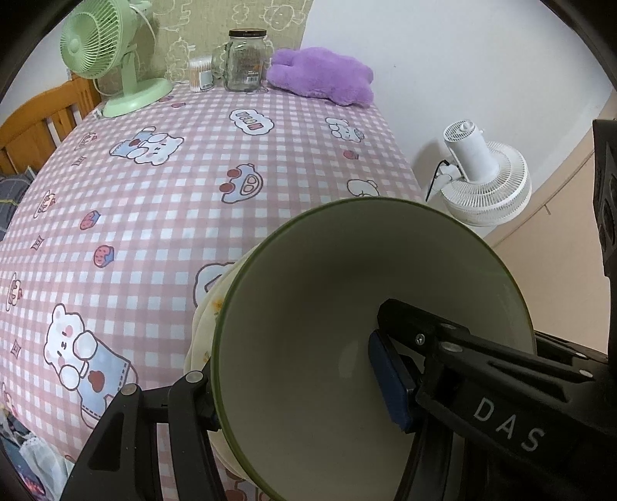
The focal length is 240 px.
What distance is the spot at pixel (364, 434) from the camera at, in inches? 3.6 inches
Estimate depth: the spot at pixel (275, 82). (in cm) 36.3 centimeters
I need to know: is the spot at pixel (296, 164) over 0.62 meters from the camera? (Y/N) N
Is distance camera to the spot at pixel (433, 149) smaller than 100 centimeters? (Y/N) Y
